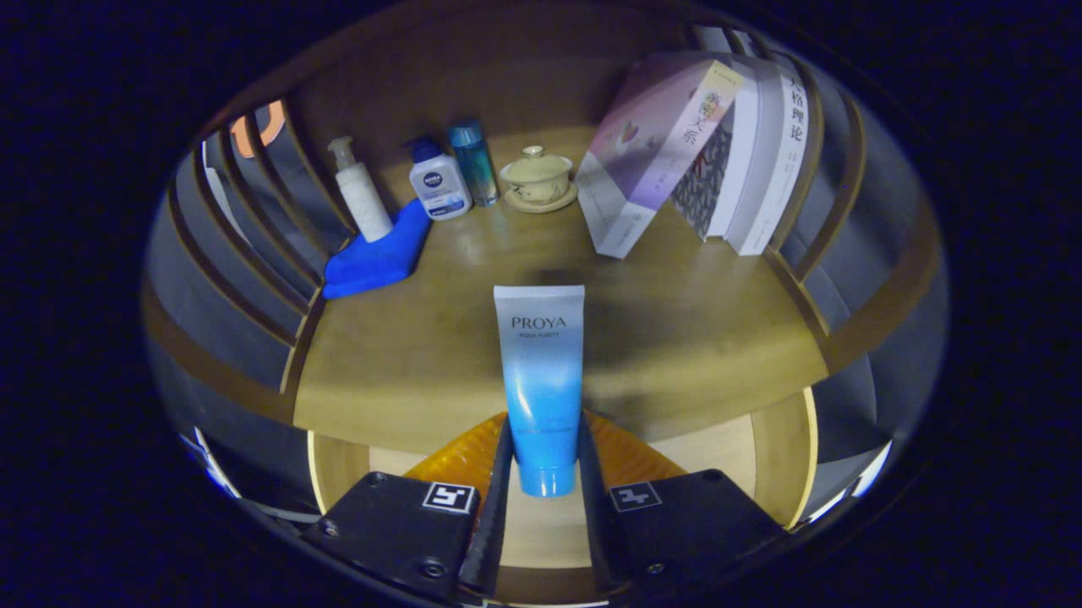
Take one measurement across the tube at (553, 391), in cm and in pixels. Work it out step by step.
Actual size ≈ 3.4 cm
Edge pixels: (505, 391), (581, 391)
Size in the image = 581 − 505 = 76 px
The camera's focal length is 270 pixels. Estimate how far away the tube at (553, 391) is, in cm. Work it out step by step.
Distance = focal length × actual size / size in the image = 270 × 3.4 / 76 = 12.1 cm
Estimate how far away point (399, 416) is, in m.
0.177
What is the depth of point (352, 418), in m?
0.175
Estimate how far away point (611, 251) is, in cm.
24.9
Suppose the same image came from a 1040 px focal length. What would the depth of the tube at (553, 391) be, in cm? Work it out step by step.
Distance = focal length × actual size / size in the image = 1040 × 3.4 / 76 = 46.5 cm
